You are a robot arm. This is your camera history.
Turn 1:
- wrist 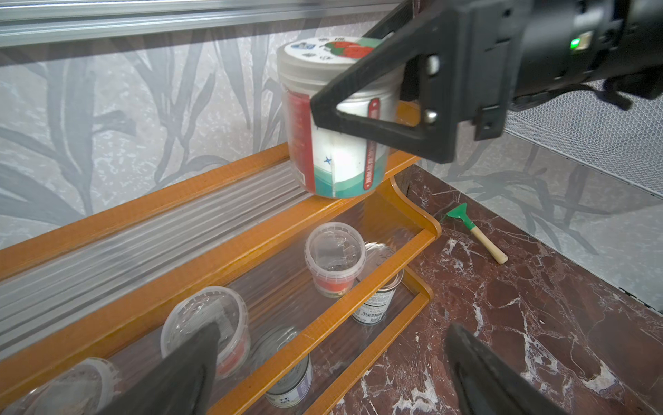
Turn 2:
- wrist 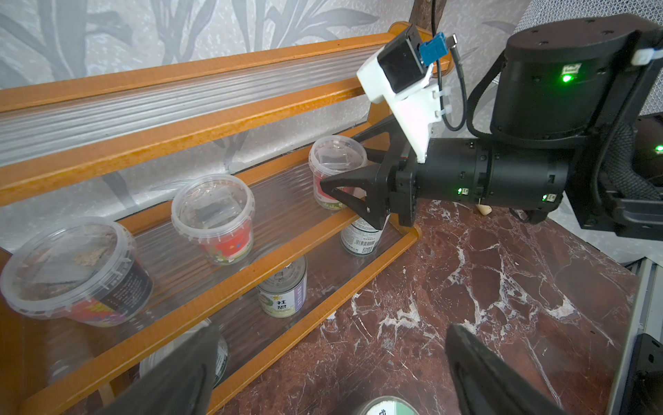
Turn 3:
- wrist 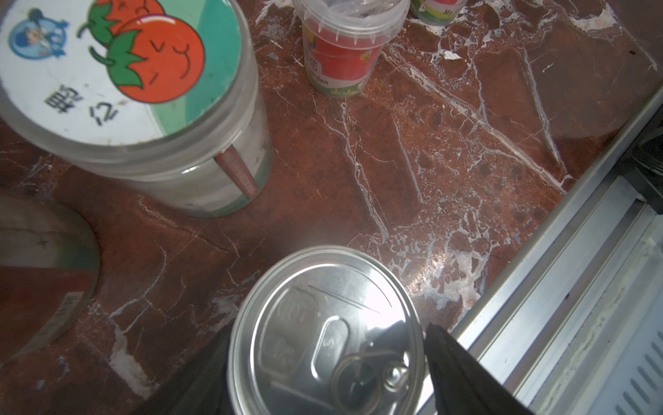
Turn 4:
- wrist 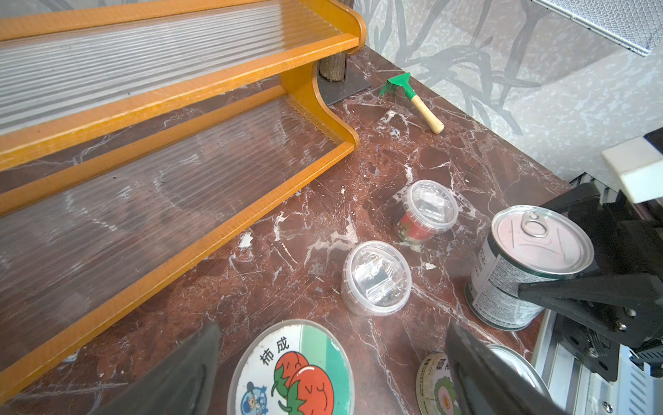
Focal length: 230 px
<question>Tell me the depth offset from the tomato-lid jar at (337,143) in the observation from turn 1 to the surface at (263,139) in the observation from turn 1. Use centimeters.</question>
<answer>35.1 cm.</answer>
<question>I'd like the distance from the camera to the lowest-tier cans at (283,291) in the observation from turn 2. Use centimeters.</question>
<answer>29.0 cm.</answer>
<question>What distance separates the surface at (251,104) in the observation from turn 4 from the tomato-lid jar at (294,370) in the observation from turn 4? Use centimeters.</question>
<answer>38.7 cm.</answer>
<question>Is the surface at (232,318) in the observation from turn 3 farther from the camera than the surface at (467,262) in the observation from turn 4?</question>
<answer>No.</answer>
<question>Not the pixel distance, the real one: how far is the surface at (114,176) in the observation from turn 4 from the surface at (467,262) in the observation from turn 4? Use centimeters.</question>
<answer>49.0 cm.</answer>
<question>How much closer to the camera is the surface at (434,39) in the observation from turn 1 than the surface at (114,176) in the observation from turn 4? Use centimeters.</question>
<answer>20.1 cm.</answer>
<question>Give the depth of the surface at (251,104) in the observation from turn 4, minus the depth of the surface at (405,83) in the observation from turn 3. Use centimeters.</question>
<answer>21.1 cm.</answer>
